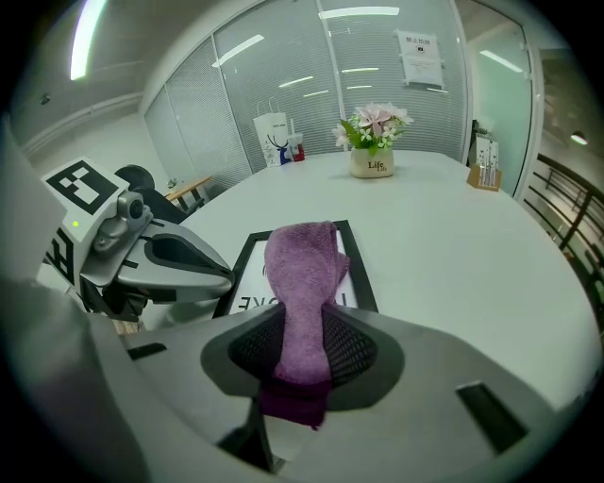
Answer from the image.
- What's nearer the camera in this picture, the spot at <261, 208> or the spot at <340, 338>?
= spot at <340, 338>
- What's the distance to the spot at <220, 293> from the camera position? Measure in centimeters. Leave out the unit.
= 13.0
- Please estimate how far the spot at <334, 231> lies from the spot at <295, 358>. Measure in centimeters. Leave out the unit.
= 11.3
